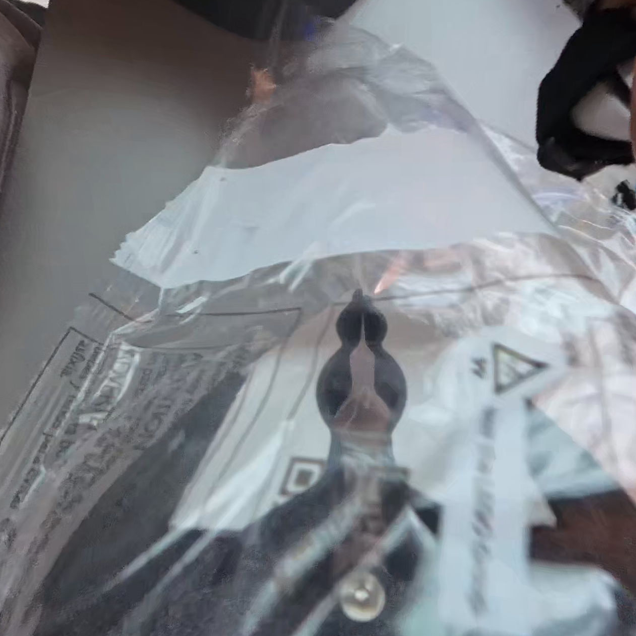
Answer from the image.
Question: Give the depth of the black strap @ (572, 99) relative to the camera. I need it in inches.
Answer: 3.6 inches

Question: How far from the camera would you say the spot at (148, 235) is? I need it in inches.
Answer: 6.8 inches

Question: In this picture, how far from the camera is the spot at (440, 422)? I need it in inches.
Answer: 3.1 inches

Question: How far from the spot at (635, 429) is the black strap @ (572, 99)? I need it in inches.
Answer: 3.0 inches

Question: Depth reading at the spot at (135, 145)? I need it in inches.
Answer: 7.2 inches

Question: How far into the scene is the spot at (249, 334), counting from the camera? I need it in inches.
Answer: 5.8 inches

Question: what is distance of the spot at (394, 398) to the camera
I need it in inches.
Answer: 3.2 inches

